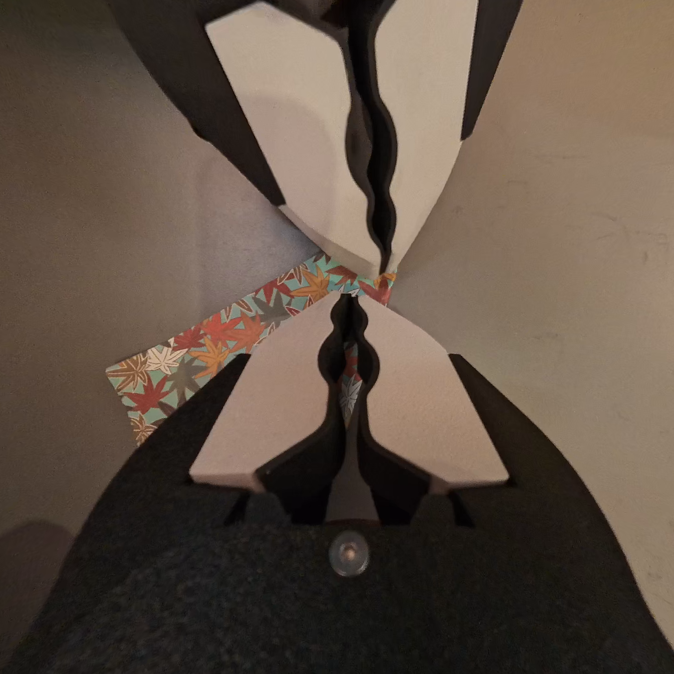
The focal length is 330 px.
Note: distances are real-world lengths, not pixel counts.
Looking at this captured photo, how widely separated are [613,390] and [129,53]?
262mm

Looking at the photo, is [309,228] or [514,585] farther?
[309,228]

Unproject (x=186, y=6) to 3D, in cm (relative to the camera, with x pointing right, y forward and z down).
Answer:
(-2.8, 6.1, -6.3)

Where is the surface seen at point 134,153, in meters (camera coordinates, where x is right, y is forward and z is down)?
(-0.090, 0.150, -0.084)

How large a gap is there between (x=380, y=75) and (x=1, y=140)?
18.0 centimetres

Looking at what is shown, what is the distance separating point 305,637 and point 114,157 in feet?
0.61

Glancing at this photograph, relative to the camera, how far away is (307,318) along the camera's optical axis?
0.361 feet

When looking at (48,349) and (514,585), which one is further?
(48,349)

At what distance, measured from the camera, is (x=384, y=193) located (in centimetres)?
10.2

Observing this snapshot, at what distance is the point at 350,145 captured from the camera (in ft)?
0.47

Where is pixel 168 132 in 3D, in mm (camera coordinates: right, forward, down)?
(-75, 148, -93)

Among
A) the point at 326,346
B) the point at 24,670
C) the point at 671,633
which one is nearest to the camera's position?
the point at 24,670

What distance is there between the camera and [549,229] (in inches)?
5.43

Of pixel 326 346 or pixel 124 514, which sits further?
pixel 326 346

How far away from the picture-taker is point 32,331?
15.5 centimetres

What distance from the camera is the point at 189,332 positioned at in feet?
0.49

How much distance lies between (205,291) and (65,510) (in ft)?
0.38

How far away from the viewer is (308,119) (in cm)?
8.0

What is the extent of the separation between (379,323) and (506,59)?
13.6 centimetres

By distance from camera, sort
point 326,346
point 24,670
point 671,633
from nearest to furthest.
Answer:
point 24,670 < point 326,346 < point 671,633

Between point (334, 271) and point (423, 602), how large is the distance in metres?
0.12

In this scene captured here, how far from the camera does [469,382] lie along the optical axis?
0.276ft

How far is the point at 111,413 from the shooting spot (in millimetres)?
154
